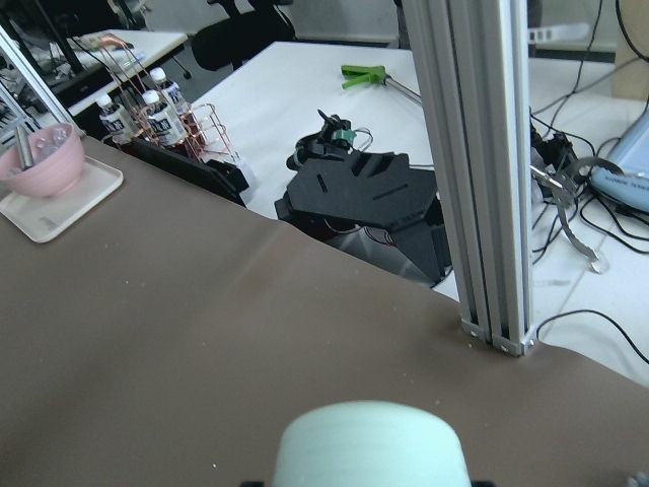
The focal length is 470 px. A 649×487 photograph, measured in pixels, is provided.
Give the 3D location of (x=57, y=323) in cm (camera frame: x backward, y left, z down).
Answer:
(-73.9, 42.3, 12.8)

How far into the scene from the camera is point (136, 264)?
78.2 cm

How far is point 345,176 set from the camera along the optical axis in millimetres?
735

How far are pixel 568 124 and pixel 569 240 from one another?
0.953ft

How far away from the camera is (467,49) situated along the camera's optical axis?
10.62 inches

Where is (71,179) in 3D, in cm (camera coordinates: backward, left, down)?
(-103.8, 56.3, -13.9)

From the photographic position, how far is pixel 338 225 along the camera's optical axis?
751 mm

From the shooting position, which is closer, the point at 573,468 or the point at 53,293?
the point at 573,468

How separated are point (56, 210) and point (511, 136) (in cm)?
99.0

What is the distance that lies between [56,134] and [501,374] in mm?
1083

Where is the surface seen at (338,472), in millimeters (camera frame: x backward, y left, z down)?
(-118, -3, 58)

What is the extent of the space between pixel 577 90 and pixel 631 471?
752 mm

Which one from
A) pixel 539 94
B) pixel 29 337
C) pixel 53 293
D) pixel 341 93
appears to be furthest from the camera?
pixel 341 93

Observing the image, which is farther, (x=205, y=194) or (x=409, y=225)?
(x=205, y=194)

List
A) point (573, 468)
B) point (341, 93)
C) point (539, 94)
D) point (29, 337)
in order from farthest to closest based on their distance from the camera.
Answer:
point (341, 93) > point (539, 94) > point (29, 337) > point (573, 468)

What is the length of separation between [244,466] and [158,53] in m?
1.898

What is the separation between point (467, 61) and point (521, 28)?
32 millimetres

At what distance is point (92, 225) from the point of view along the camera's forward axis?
2.996ft

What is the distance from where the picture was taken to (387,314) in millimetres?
555

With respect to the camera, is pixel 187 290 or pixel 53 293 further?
pixel 53 293

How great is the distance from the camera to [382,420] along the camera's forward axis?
0.428 feet

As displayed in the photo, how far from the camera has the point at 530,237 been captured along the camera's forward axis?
37.5cm

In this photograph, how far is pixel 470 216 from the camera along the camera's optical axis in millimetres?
372
